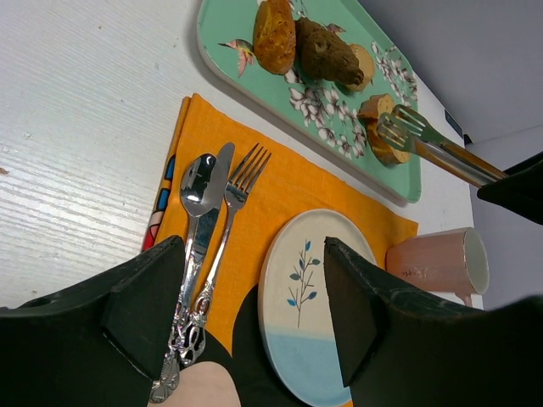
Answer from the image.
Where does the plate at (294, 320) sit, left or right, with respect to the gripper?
Right.

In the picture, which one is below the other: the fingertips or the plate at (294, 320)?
The plate at (294, 320).

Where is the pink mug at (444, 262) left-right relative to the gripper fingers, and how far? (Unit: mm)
Right by 224 mm.

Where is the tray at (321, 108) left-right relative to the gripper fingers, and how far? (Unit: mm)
Right by 78 mm.

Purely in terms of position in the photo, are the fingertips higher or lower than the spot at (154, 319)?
Higher.

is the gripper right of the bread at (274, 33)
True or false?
False.

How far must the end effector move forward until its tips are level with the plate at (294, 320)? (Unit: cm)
4 cm.

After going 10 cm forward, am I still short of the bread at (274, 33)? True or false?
True.

